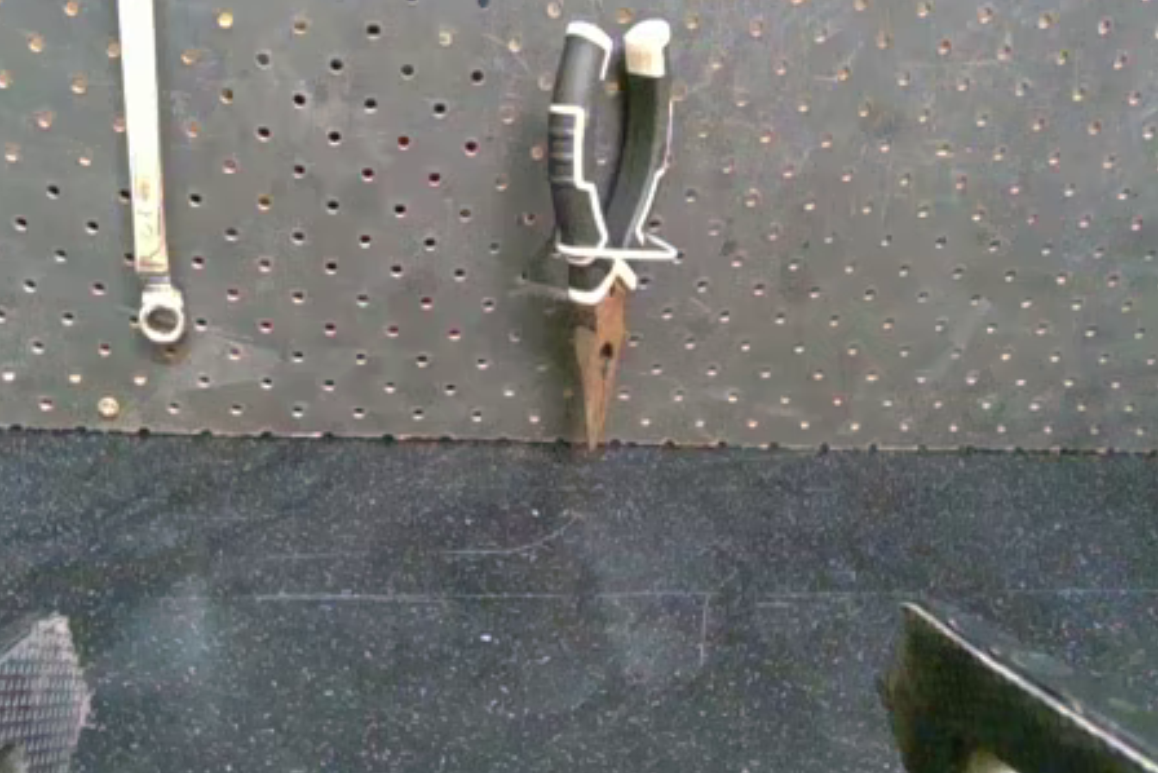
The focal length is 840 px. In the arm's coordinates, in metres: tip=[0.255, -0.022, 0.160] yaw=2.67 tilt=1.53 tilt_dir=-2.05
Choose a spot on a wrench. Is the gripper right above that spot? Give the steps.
Wrench: pixel (138, 91)
Going straight down, the gripper lands: below the image
Error right in the image ≈ -0.131 m
Error up in the image ≈ 0.227 m
Image right, in the arm's axes = (cos(yaw), sin(yaw)) = (cos(2.67), sin(2.67)) = (-0.891, 0.454)
Image up, in the arm's axes = (-sin(yaw), cos(yaw)) = (-0.454, -0.891)
Move = error right · image right + error up · image up = -0.131 · (-0.891, 0.454) + 0.227 · (-0.454, -0.891) = (0.014, -0.262) m
New position = tip + move = (0.255, -0.022) + (0.014, -0.262) = (0.269, -0.284) m
Length of the move = √(0.014² + (-0.262)²) = 0.262 m
Lined up (within 0.02 m)? 0.262 ≥ 0.02, so no
